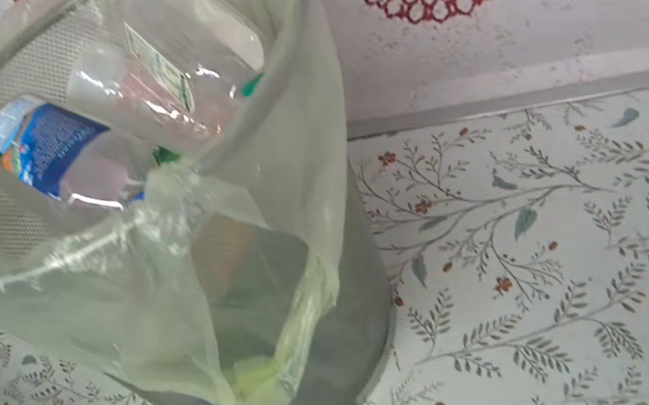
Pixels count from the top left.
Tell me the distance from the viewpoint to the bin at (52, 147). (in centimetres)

30.4 centimetres

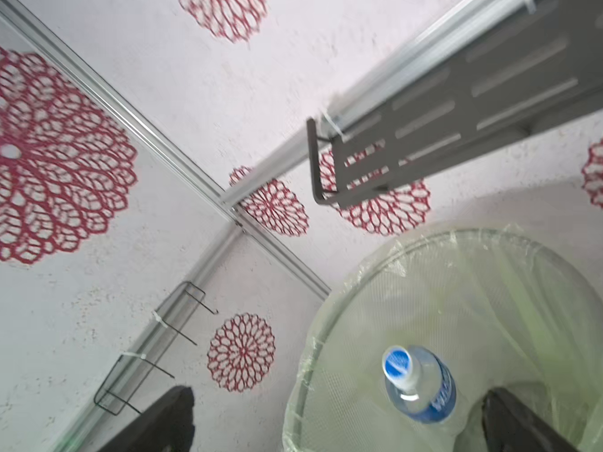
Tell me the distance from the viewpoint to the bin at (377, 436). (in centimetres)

31.7 centimetres

